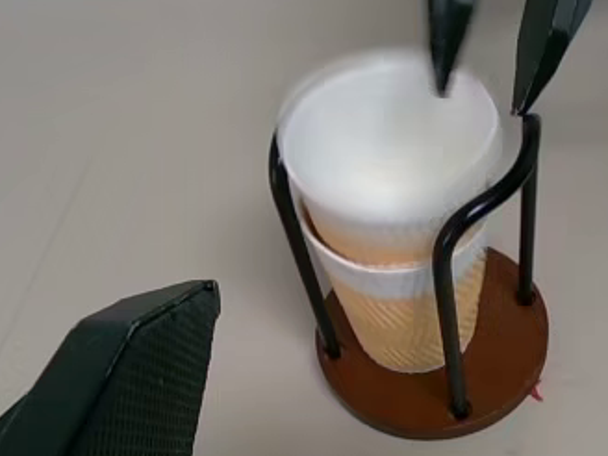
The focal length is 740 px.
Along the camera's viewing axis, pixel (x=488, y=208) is 21.2 cm out.
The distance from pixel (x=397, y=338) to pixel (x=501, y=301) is 6.8 cm.
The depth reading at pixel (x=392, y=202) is 22.5 cm.
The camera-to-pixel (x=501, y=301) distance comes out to 32.4 cm.
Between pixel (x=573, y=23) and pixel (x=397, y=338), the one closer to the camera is pixel (x=573, y=23).
